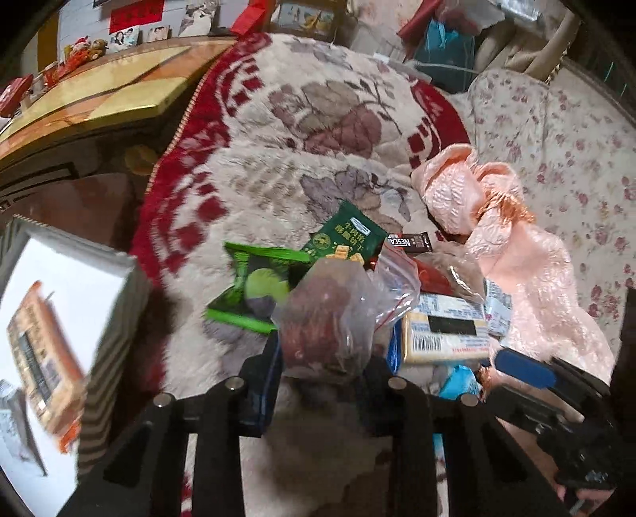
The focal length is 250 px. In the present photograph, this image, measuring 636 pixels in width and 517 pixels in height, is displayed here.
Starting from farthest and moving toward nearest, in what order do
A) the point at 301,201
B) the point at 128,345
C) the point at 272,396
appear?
1. the point at 301,201
2. the point at 128,345
3. the point at 272,396

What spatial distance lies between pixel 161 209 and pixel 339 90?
0.299 meters

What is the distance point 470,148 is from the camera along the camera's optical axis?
24.5 centimetres

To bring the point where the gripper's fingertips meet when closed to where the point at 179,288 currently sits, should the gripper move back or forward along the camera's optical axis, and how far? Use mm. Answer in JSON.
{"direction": "forward", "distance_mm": 37}

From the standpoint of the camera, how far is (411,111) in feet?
1.080

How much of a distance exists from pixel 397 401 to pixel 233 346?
0.374 ft

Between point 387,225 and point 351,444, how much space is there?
0.228 metres

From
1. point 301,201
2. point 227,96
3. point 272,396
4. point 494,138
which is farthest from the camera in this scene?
point 494,138

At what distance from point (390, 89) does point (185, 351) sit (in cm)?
47.8

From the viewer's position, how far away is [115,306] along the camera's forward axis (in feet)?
0.339

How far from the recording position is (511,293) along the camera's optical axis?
0.826 ft

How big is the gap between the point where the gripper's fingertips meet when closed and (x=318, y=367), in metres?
0.042

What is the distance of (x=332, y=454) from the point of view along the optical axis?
0.134 meters

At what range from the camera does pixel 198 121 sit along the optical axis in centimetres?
27.6

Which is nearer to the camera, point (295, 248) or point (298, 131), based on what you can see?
point (295, 248)

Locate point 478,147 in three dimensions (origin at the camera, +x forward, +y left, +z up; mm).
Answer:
(394, -362, 279)

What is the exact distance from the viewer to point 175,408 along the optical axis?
6.4cm

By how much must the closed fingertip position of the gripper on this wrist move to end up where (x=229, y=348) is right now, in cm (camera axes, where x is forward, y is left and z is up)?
(1.8, 5.5, -1.4)

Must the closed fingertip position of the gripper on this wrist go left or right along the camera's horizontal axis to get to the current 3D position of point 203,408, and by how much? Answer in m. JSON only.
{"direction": "left", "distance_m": 0.034}

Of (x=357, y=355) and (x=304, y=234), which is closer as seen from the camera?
(x=357, y=355)

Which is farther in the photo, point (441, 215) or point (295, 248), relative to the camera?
point (441, 215)

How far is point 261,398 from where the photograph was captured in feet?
0.239

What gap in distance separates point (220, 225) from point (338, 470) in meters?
0.216

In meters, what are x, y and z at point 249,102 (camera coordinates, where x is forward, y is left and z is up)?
(0.276, 0.092, 0.243)

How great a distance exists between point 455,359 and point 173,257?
244mm

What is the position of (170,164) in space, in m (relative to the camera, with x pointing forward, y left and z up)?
(0.233, 0.171, 0.130)

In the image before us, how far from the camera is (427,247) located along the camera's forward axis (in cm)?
25.6
